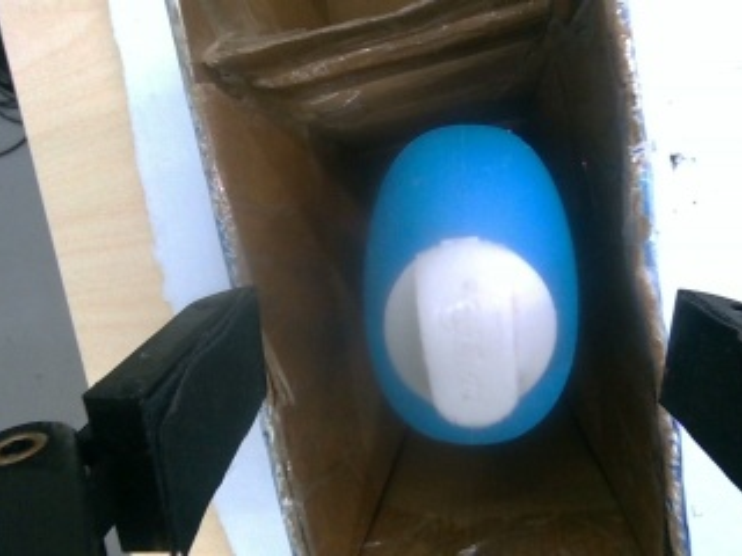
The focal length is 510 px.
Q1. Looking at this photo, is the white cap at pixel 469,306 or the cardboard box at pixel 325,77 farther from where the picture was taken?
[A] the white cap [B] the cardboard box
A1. [B]

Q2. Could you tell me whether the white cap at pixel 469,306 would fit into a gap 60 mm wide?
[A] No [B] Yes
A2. [B]

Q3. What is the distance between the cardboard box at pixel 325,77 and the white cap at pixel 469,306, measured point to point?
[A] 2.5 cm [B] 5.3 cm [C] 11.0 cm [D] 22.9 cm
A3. [C]

